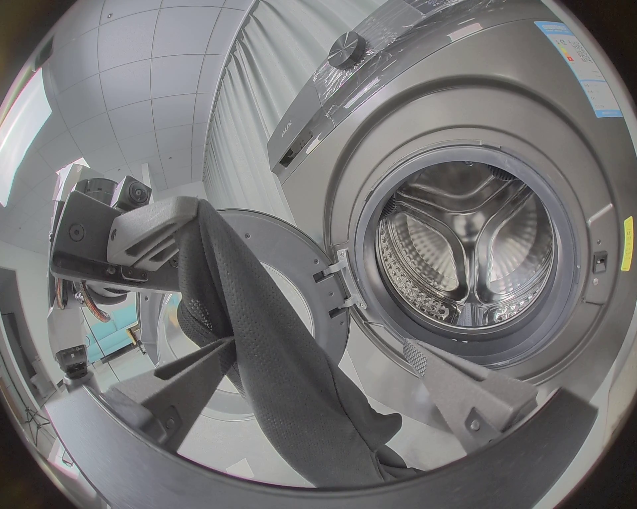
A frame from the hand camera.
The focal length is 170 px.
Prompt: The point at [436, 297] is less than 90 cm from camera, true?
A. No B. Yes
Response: B.

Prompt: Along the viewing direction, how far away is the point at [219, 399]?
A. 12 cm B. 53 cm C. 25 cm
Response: C.

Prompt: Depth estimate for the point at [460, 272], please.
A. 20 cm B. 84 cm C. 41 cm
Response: C.

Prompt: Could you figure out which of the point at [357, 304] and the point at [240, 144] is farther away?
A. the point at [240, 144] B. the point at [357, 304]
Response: A.

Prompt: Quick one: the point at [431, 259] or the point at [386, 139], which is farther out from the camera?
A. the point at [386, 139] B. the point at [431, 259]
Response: B.

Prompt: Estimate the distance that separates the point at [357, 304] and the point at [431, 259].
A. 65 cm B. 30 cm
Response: B.

